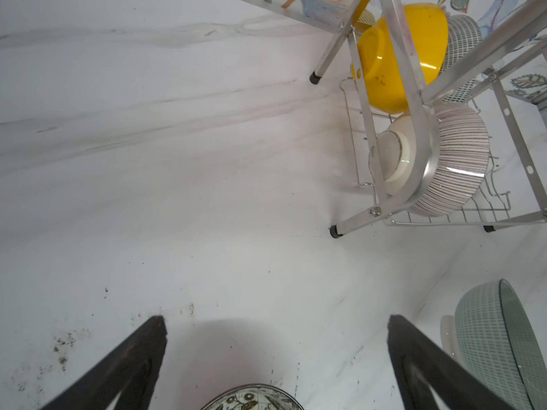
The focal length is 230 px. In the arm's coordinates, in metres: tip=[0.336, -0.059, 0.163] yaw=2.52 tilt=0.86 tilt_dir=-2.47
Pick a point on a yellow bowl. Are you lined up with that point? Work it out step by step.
Yellow bowl: at (381, 67)
Going straight down, the gripper lands at: (228, 307)
Gap right in the image ≈ 0.137 m
Gap up in the image ≈ 0.228 m
Image right, in the arm's axes = (cos(yaw), sin(yaw)) = (cos(2.52), sin(2.52)) = (-0.813, 0.582)
Image up, in the arm's axes = (-sin(yaw), cos(yaw)) = (-0.582, -0.813)
Move = gap right × image right + gap up × image up = 0.137 × (-0.813, 0.582) + 0.228 × (-0.582, -0.813) = (-0.244, -0.106) m
Target = tip + move = (0.336, -0.059) + (-0.244, -0.106) = (0.092, -0.165) m
Distance to move = √((-0.244)² + (-0.106)²) = 0.266 m
Lined up (within 0.02 m)? 0.266 ≥ 0.02, so no
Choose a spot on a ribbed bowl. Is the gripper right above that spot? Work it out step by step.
Ribbed bowl: at (460, 160)
Going straight down, the gripper lands at: (228, 307)
Gap right in the image ≈ 0.173 m
Gap up in the image ≈ 0.113 m
Image right, in the arm's axes = (cos(yaw), sin(yaw)) = (cos(2.52), sin(2.52)) = (-0.813, 0.582)
Image up, in the arm's axes = (-sin(yaw), cos(yaw)) = (-0.582, -0.813)
Move = gap right × image right + gap up × image up = 0.173 × (-0.813, 0.582) + 0.113 × (-0.582, -0.813) = (-0.206, 0.009) m
Target = tip + move = (0.336, -0.059) + (-0.206, 0.009) = (0.130, -0.050) m
Distance to move = √((-0.206)² + 0.009²) = 0.206 m
Lined up (within 0.02 m)? 0.206 ≥ 0.02, so no
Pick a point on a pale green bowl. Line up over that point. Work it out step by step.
Pale green bowl: at (499, 344)
Going straight down, the gripper lands at: (228, 307)
Gap right in the image ≈ 0.197 m
Gap up in the image ≈ -0.023 m
Image right, in the arm's axes = (cos(yaw), sin(yaw)) = (cos(2.52), sin(2.52)) = (-0.813, 0.582)
Image up, in the arm's axes = (-sin(yaw), cos(yaw)) = (-0.582, -0.813)
Move = gap right × image right + gap up × image up = 0.197 × (-0.813, 0.582) + (-0.023) × (-0.582, -0.813) = (-0.147, 0.133) m
Target = tip + move = (0.336, -0.059) + (-0.147, 0.133) = (0.189, 0.074) m
Distance to move = √((-0.147)² + 0.133²) = 0.198 m
Lined up to begin with (within 0.02 m)? 0.198 ≥ 0.02, so no
